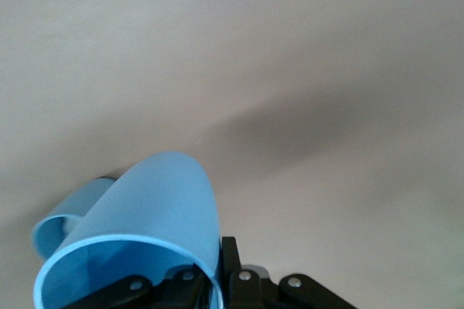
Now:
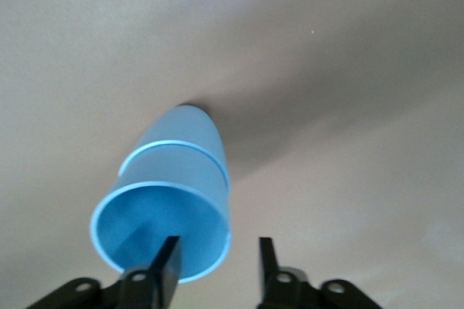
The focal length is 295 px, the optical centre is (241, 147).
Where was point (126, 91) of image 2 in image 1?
[65, 165]
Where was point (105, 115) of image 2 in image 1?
[48, 180]
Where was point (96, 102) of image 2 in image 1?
[41, 170]
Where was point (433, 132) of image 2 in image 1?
[291, 217]
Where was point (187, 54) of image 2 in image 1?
[111, 147]
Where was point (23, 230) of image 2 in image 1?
out of view
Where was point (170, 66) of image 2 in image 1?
[98, 153]
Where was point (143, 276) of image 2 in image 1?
on the gripper
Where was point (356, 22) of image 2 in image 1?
[229, 140]
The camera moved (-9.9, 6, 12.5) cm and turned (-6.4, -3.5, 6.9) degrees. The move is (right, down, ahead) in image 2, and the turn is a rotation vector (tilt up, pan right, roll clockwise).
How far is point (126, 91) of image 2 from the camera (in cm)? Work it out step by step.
Match in image 1: (65, 165)
Lens distortion: small
Without the rotation = (65, 165) rotated by (6.4, 3.5, -6.9) degrees = (91, 151)
Disparity in y = 151 − 91 = 60 px
Pixels from centre = 151 − 147 = 4 px
Depth = (focal length × move down − pixels from centre × move ahead) ÷ disparity = (295 × 6 − 4 × 12.5) ÷ 60 = (1770 − 50) ÷ 60 = 1720 ÷ 60 = 28.7 cm
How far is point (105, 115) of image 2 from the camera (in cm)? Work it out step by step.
Match in image 1: (48, 180)
Lens distortion: small
Without the rotation = (48, 180) rotated by (6.4, 3.5, -6.9) degrees = (78, 167)
Disparity in y = 167 − 115 = 52 px
Pixels from centre = 167 − 147 = 20 px
Depth = (focal length × move down − pixels from centre × move ahead) ÷ disparity = (295 × 6 − 20 × 12.5) ÷ 52 = (1770 − 250) ÷ 52 = 1520 ÷ 52 = 29.2 cm
